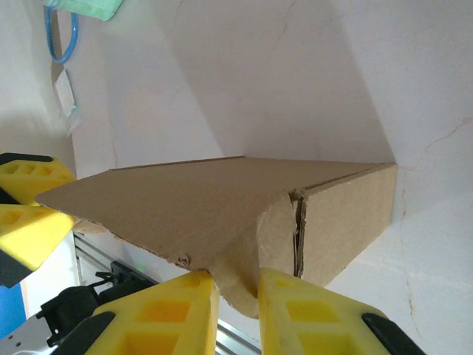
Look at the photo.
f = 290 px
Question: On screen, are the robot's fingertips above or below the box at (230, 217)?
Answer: below

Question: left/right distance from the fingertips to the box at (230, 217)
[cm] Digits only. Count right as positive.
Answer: -0.3

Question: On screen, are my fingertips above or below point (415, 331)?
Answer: above

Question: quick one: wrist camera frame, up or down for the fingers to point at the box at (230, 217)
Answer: up

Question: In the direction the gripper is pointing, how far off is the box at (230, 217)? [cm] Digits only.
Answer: 1.4

